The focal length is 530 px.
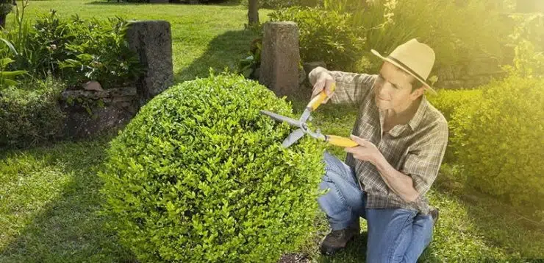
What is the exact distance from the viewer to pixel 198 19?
1387 centimetres

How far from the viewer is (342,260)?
3732mm

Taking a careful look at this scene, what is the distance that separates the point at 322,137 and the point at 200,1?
18.5m

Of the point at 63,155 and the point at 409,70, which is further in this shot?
the point at 63,155

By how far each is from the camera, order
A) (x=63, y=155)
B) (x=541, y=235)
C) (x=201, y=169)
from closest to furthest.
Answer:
(x=201, y=169), (x=541, y=235), (x=63, y=155)

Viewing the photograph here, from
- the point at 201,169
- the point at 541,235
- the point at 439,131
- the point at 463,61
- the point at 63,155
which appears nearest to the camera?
the point at 201,169

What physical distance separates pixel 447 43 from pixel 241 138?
6685 millimetres

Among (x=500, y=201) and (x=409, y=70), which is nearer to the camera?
(x=409, y=70)

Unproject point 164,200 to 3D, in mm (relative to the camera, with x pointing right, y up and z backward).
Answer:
(-522, -332, -2564)

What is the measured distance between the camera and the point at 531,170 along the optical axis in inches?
175

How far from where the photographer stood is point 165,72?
247 inches

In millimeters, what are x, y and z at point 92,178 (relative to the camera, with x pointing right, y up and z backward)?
(-1689, -442, -4969)

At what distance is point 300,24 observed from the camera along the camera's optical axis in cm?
765

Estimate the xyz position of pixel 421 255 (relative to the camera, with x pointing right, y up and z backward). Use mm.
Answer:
(1089, -899, -3848)

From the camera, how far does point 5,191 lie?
4.73 m

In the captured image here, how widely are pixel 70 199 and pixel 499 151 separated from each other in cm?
376

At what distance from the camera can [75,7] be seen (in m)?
17.3

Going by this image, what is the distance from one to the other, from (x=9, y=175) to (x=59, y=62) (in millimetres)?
1640

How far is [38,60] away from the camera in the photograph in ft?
20.4

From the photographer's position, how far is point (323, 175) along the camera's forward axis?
3.08 m

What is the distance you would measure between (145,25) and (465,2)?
609 cm

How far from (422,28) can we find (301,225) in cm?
649

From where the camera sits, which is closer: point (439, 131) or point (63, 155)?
point (439, 131)
